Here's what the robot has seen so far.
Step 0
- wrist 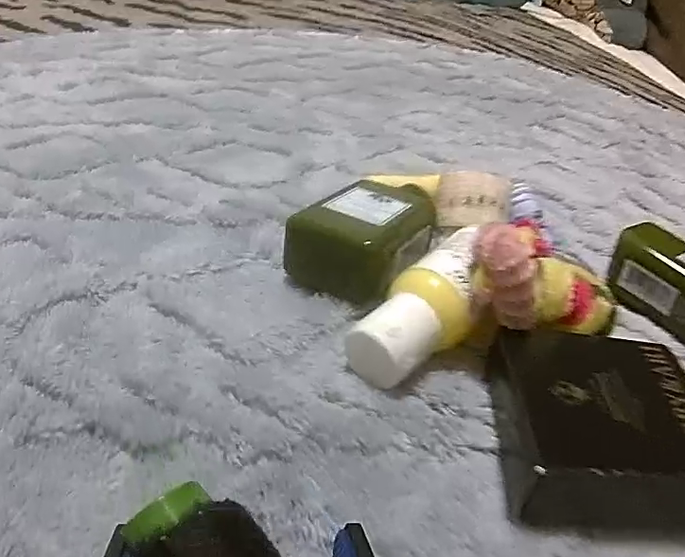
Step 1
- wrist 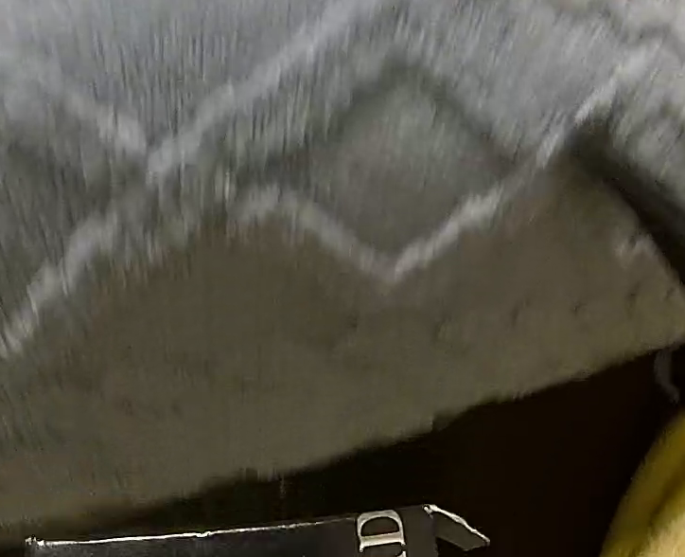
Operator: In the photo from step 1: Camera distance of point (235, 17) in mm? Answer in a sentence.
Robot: The depth of point (235, 17) is 114 millimetres.
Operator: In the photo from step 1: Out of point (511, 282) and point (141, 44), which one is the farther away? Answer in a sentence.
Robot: Of the pair point (511, 282) and point (141, 44), the one farther out is point (511, 282).
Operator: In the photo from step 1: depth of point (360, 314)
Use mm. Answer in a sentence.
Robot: Measured from the camera, point (360, 314) is 155 millimetres away.
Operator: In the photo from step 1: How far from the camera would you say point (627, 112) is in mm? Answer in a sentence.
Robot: Point (627, 112) appears at a camera distance of 160 millimetres.
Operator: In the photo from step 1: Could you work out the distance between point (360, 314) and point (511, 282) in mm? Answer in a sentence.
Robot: The direct distance between point (360, 314) and point (511, 282) works out to 50 millimetres.
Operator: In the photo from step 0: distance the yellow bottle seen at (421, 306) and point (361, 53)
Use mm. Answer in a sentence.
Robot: The vector from the yellow bottle seen at (421, 306) to point (361, 53) has a length of 453 millimetres.
